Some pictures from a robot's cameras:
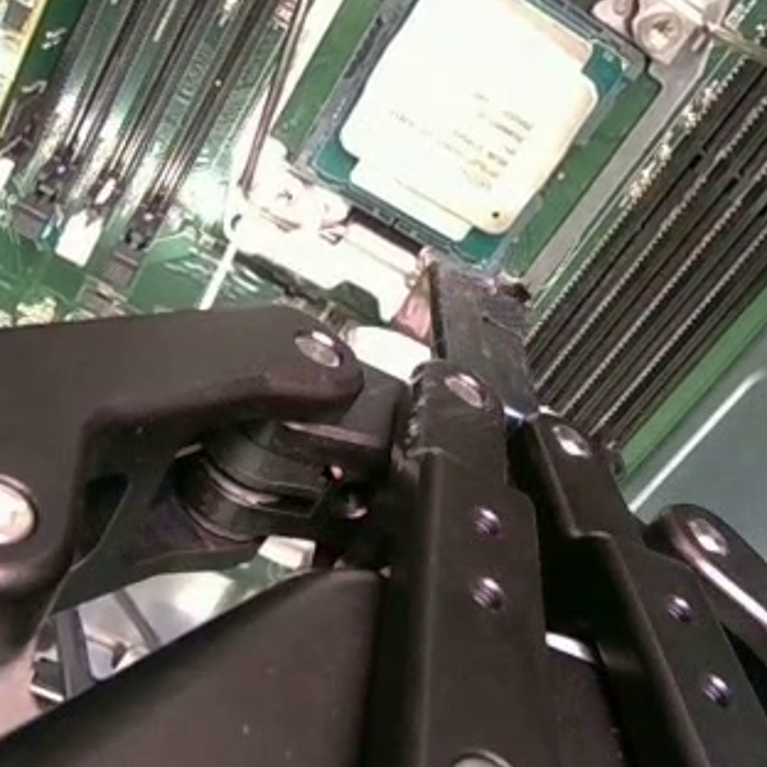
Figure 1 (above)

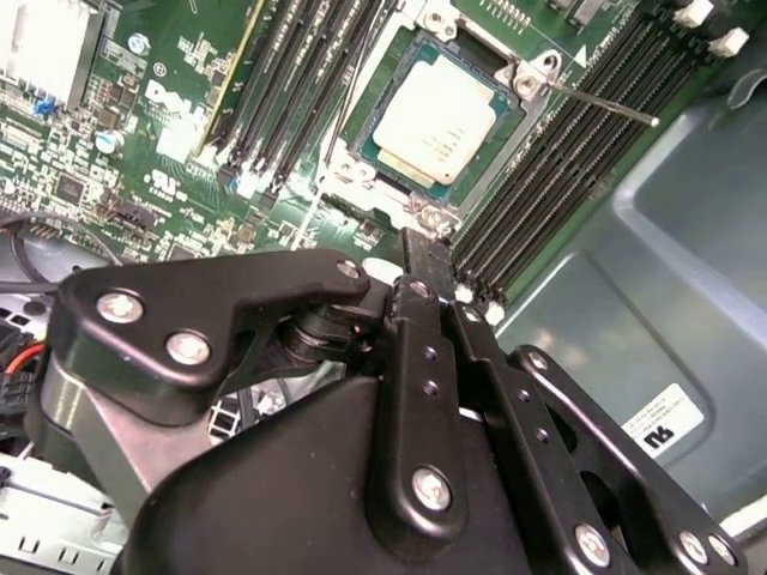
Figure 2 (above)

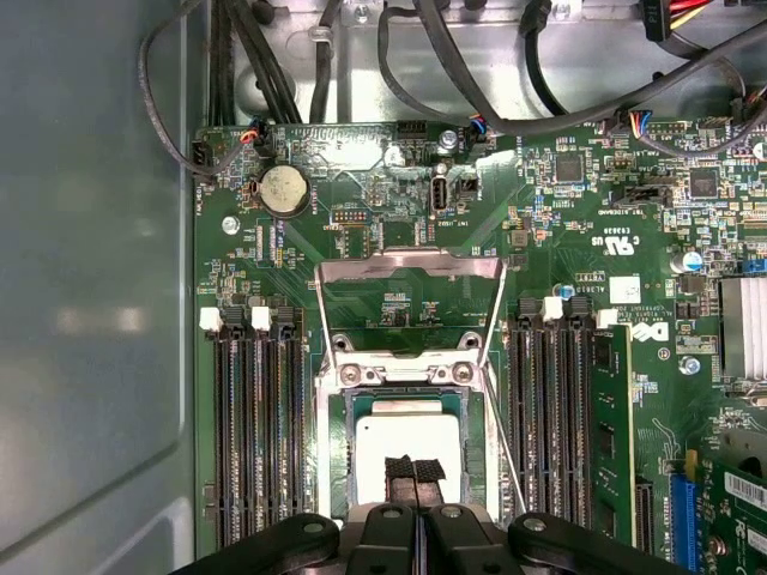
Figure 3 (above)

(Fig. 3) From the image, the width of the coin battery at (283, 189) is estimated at 2.2 cm.
